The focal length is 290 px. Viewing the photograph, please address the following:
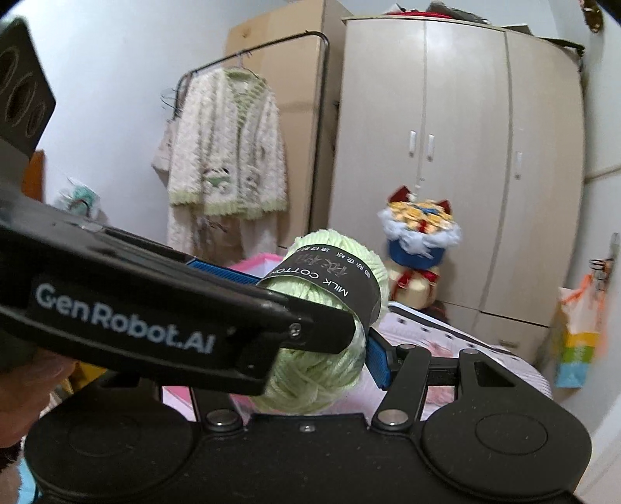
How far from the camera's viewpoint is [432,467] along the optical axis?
3.9 centimetres

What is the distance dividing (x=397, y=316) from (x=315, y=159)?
0.622m

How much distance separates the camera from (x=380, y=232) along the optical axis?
1128mm

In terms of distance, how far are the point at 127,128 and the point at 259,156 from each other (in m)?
0.780

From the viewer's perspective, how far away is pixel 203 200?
1.069 meters

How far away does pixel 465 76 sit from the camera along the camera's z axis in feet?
2.636

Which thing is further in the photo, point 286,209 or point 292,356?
point 286,209

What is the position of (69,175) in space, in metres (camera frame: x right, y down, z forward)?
(-1.166, -0.463, 1.014)

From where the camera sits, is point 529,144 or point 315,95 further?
point 315,95

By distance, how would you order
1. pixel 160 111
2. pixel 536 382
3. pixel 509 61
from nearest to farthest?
1. pixel 536 382
2. pixel 509 61
3. pixel 160 111

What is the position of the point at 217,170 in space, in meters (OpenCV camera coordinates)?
(-0.350, -0.388, 1.059)

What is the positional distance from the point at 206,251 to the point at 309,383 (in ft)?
5.535

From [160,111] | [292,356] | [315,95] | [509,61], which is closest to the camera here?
[292,356]

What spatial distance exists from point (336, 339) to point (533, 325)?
123.4 centimetres

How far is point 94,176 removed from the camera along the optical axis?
3.717ft

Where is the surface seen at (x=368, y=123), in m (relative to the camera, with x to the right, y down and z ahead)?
(0.247, -0.583, 1.039)

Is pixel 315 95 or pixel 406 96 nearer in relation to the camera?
pixel 406 96

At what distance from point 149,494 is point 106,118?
165.7 cm

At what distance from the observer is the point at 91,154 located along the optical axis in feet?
3.546

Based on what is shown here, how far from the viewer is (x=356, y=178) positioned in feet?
3.670

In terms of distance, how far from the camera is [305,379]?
114 mm

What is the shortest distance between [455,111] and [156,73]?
60.11 inches

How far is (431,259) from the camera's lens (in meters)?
0.847
